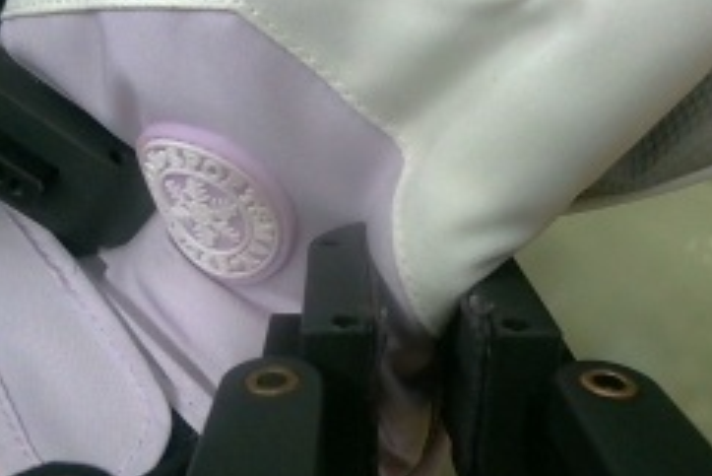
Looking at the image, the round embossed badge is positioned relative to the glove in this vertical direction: down.
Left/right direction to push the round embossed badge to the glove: right.
